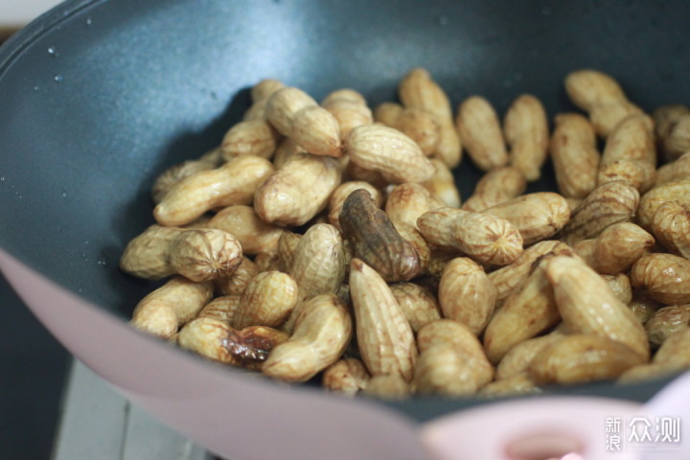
1. Please work out how wide the boiled peanut at x=380, y=325 is. I need it in inches. Just the number.
0.5
2. Can you estimate how long the boiled peanut at x=380, y=325 is? I need it in inches. Just the number.
1.3
3. Estimate the dark brown peanut at x=377, y=239's real width, not how big it looks in the image. I need it in inches. Just the number.
0.5
